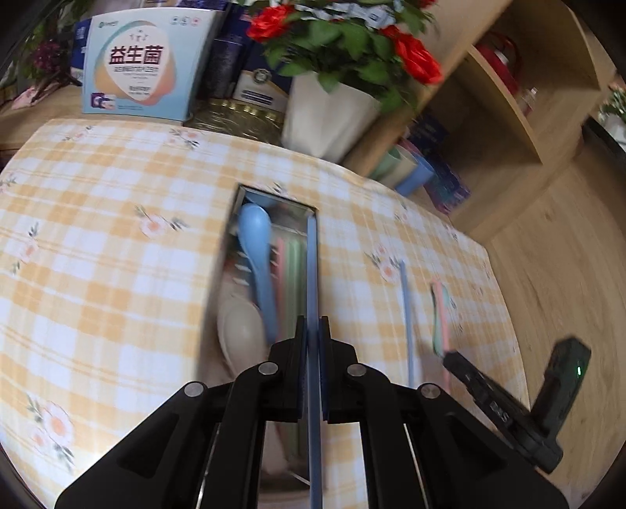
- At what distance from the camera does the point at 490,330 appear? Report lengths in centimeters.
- About 40.8 centimeters.
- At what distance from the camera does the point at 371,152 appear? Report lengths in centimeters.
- About 39.1 centimeters.
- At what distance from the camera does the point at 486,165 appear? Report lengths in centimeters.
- About 54.0 centimeters.
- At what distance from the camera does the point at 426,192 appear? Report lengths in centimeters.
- About 69.1 centimeters.
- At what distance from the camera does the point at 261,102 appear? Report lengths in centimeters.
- About 51.0 centimeters.
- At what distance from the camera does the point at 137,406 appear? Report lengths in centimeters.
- About 12.3 centimeters.
